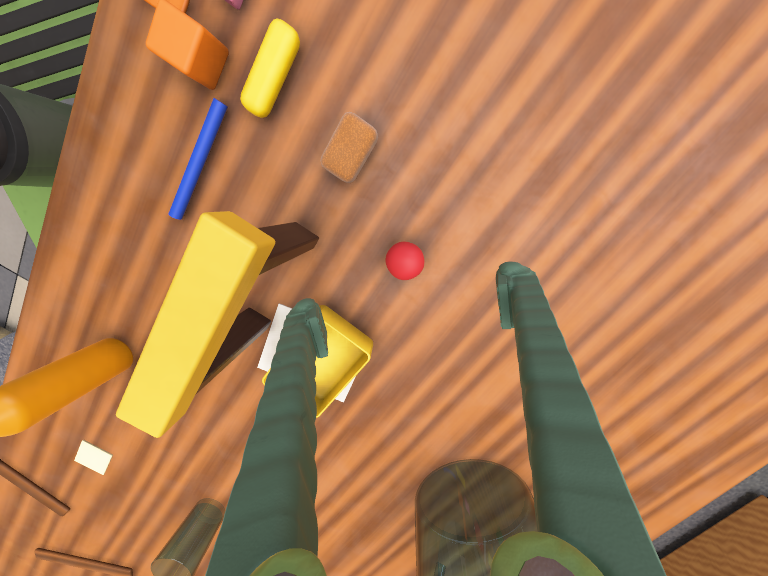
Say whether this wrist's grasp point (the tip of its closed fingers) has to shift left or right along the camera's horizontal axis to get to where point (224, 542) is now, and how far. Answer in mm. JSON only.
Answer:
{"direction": "left", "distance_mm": 55}

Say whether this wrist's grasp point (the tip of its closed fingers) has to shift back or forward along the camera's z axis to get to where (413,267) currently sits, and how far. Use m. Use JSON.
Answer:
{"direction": "forward", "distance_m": 0.109}

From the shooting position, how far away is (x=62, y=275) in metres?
0.428

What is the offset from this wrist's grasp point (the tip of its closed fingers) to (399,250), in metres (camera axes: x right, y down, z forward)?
(0.000, -0.059, 0.112)

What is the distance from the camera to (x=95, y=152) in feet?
1.223

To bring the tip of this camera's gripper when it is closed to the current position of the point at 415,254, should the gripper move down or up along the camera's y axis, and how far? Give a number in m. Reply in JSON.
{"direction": "up", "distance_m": 0.054}

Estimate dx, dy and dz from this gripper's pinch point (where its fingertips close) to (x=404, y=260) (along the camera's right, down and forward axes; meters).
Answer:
(0.006, -0.046, 0.107)

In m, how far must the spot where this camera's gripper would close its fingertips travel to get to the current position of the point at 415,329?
0.191

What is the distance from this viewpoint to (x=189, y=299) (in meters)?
0.208

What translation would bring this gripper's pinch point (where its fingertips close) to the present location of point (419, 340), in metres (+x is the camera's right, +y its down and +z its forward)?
(0.034, 0.066, 0.187)

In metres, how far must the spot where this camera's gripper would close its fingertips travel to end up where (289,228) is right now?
0.190

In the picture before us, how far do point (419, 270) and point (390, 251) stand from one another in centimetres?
4.3

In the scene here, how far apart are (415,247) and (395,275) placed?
0.043 metres

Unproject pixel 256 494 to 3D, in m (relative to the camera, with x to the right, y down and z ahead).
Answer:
(-0.033, 0.054, 0.073)

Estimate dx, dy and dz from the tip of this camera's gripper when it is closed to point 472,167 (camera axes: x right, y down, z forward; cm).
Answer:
(9.1, -16.2, 11.5)

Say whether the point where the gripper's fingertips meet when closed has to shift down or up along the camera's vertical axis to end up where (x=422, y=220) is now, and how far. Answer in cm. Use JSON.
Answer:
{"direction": "up", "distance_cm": 10.2}

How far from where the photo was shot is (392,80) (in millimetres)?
327

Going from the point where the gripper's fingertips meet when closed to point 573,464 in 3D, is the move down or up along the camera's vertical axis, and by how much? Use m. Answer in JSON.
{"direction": "down", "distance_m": 0.027}

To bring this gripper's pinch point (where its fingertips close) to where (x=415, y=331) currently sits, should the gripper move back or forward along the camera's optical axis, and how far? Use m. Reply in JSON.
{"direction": "forward", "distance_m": 0.183}

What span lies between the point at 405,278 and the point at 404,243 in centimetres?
4.4
